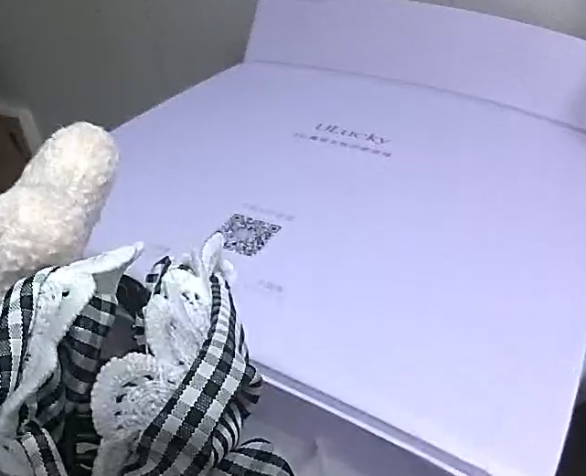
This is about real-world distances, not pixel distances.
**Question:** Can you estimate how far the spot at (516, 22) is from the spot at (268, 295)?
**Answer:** approx 234 mm

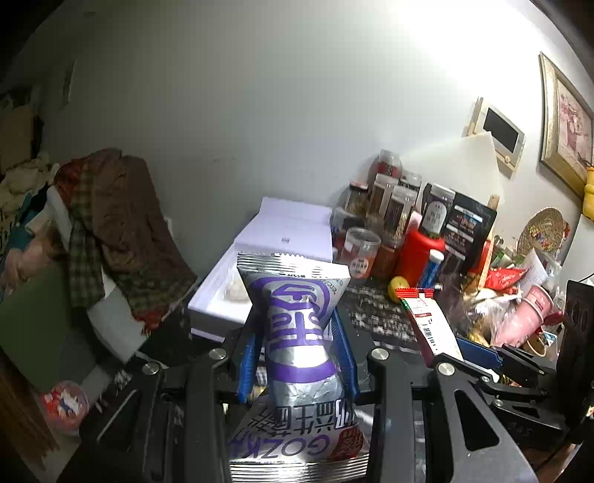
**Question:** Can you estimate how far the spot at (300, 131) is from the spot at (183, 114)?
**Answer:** approx 459 mm

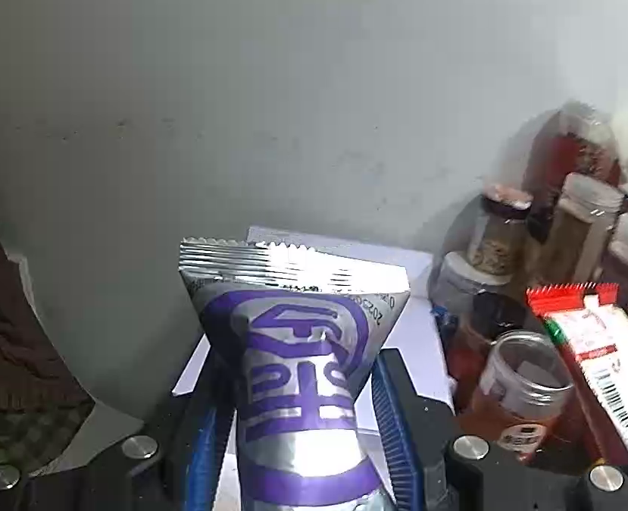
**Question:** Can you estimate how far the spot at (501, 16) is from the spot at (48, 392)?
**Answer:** approx 849 mm

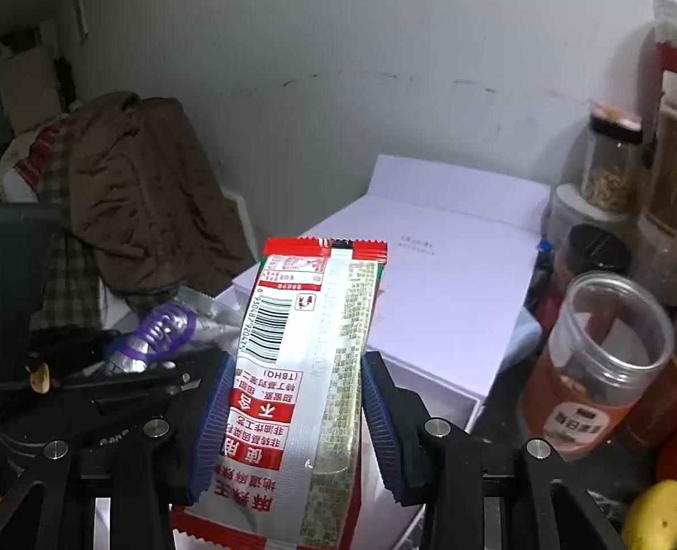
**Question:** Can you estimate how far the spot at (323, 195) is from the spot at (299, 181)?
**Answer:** approx 62 mm

